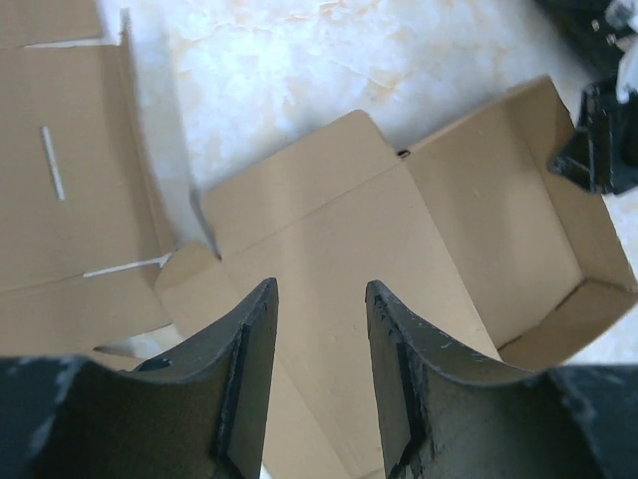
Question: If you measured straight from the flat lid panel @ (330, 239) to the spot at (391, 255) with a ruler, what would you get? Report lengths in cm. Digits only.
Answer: 5.2

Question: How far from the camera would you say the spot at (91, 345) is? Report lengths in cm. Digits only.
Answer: 31.0

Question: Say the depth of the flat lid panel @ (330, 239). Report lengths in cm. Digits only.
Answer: 31.3

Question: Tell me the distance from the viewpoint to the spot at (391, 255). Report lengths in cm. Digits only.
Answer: 32.0

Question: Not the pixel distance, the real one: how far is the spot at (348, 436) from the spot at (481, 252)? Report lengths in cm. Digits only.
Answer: 23.9

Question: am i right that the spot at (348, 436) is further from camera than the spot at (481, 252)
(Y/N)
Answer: N

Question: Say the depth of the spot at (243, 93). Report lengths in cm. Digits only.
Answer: 35.4

